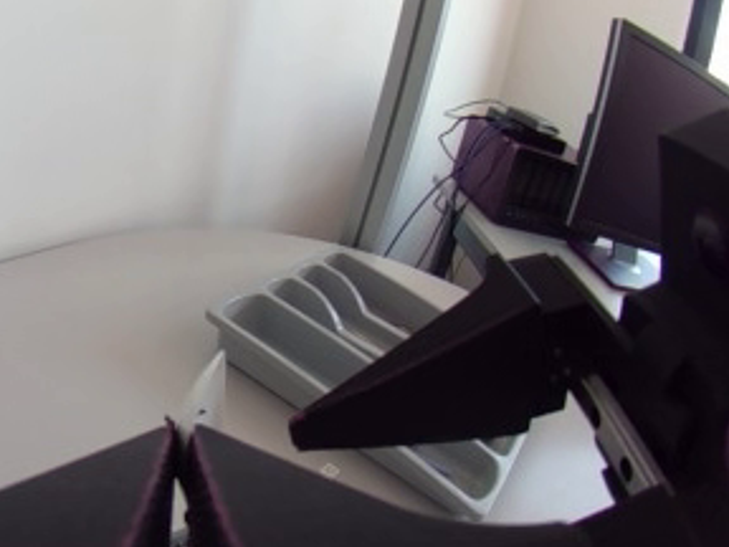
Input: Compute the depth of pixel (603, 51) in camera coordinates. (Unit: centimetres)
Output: 178.9 centimetres.
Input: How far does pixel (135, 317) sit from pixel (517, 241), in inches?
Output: 36.4 inches.
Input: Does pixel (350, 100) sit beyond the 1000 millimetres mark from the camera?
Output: Yes.
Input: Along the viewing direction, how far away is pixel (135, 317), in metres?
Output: 0.636 metres.
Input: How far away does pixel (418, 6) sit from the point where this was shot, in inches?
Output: 32.9 inches.
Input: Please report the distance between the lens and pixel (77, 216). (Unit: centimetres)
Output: 73.5 centimetres.
